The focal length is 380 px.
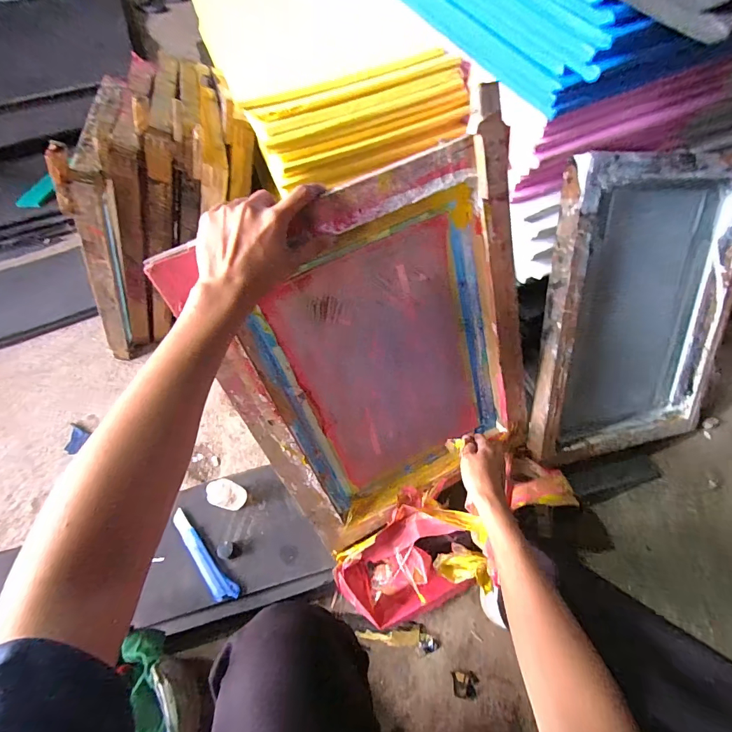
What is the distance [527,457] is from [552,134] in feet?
1.500

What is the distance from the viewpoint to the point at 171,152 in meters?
0.610

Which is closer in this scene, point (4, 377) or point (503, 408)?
point (503, 408)

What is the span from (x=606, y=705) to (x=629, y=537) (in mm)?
445

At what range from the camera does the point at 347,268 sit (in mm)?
419

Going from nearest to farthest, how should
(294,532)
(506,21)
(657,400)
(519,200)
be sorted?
(506,21) → (519,200) → (294,532) → (657,400)

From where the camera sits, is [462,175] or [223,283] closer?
[223,283]

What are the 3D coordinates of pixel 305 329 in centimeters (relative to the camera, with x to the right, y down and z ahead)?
(-6.9, -4.2, 43.1)

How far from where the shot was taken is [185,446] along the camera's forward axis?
26.1 centimetres

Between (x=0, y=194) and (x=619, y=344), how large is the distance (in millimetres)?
1690

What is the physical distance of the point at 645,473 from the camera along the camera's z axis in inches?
26.08

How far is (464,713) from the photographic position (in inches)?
20.71

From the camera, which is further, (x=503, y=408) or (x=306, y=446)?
(x=503, y=408)

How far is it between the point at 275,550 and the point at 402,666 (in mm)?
251

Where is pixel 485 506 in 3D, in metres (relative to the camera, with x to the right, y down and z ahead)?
(0.135, 0.158, 0.424)

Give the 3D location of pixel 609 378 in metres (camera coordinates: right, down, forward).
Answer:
(0.417, 0.021, 0.647)

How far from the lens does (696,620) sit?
56.5cm

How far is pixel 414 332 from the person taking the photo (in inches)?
19.37

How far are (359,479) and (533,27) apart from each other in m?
0.585

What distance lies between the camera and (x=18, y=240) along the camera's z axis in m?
1.096

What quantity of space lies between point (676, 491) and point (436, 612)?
1.511 ft

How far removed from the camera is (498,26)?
0.450m

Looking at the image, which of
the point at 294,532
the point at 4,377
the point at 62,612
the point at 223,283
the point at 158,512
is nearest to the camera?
the point at 62,612
